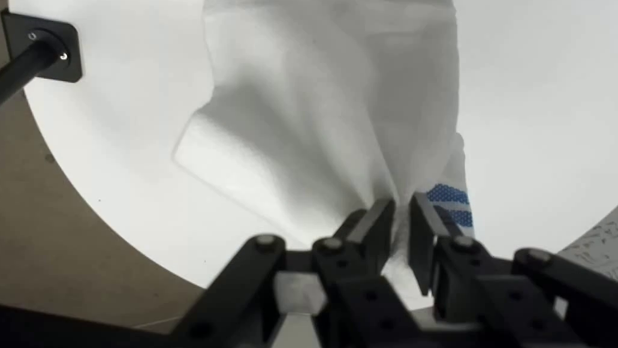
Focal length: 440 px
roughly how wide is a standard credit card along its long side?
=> A standard credit card is about 85.6 mm along its long side.
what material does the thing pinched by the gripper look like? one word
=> Fabric
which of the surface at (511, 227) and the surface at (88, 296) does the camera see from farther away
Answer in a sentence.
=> Of the pair the surface at (511, 227) and the surface at (88, 296), the one farther out is the surface at (88, 296).
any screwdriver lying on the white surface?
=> No, there's no screwdriver on the white surface.
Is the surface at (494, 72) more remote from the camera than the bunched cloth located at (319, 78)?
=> Yep.
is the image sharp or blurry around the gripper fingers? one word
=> Blurry
